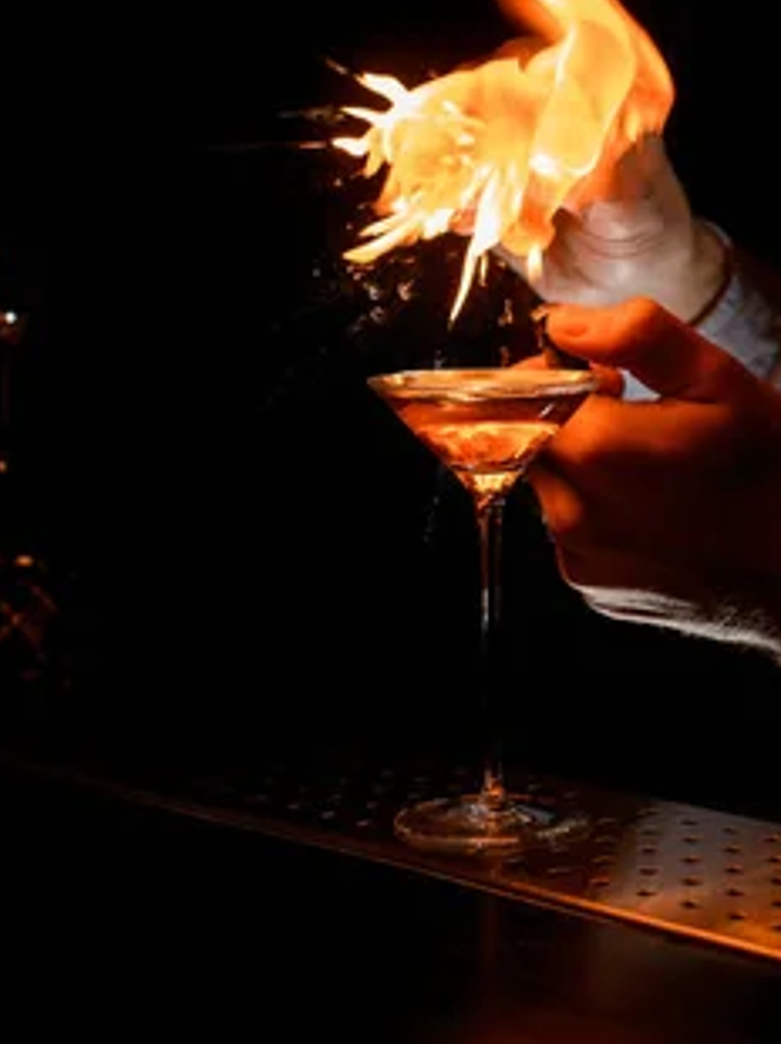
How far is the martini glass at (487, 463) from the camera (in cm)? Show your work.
Opposite edges: (481, 369), (496, 851)
Actual size ≈ 17.8 cm
Size in the image = √((496 - 481)² + (851 - 369)²) = 482 px
Focal length ≈ 2900 px
Distance from the camera = focal length · actual size / size in the image = 2900 · 17.8 / 482 = 107.1 cm
